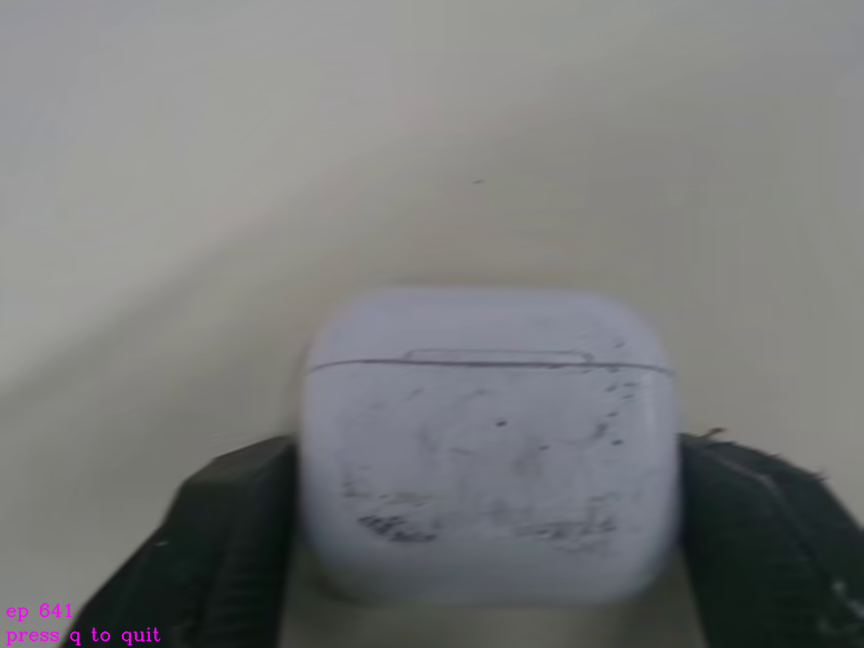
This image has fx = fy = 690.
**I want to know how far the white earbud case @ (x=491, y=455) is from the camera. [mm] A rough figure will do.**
82 millimeters

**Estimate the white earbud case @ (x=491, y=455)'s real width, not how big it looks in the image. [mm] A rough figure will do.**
48 millimeters

